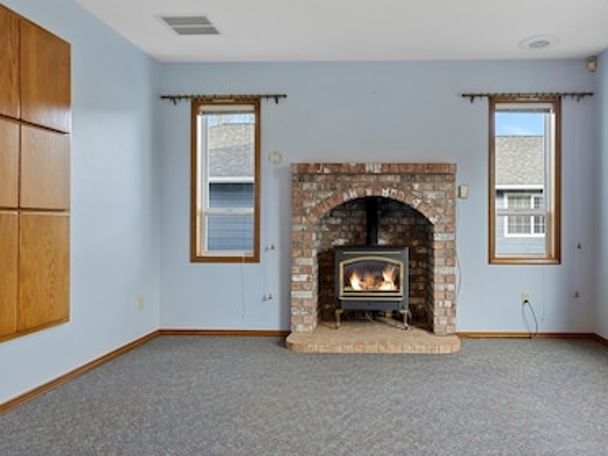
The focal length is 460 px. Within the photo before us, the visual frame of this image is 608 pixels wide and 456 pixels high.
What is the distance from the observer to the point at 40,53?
3.12m

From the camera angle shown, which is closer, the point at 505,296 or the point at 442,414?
the point at 442,414

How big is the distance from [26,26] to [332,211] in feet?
9.04

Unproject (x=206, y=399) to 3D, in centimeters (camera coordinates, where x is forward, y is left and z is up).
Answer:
(291, 57, -104)

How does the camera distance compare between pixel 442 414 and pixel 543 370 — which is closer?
pixel 442 414

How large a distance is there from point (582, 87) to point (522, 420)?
3.21 meters

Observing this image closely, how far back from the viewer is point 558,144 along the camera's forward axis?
4.03m

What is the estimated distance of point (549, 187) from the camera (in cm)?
409

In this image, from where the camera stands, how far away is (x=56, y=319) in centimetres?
329

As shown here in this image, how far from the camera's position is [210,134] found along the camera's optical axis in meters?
4.70

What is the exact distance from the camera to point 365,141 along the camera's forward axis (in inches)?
170

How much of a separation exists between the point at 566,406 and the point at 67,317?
3287mm

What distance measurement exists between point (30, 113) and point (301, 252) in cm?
227

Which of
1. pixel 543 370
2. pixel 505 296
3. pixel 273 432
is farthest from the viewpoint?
pixel 505 296

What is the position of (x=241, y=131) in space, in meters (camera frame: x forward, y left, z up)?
(4.63, 0.59, 0.95)

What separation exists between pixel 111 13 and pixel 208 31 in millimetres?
681

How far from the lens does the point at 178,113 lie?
4.67 meters

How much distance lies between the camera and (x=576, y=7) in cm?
301

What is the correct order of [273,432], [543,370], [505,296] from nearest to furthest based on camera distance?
[273,432]
[543,370]
[505,296]

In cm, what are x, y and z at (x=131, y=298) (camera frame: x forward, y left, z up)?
(419, 144, -60)

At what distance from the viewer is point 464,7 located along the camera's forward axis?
310 cm

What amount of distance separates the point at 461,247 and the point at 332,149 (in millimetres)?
1543

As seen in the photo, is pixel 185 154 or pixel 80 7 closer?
pixel 80 7
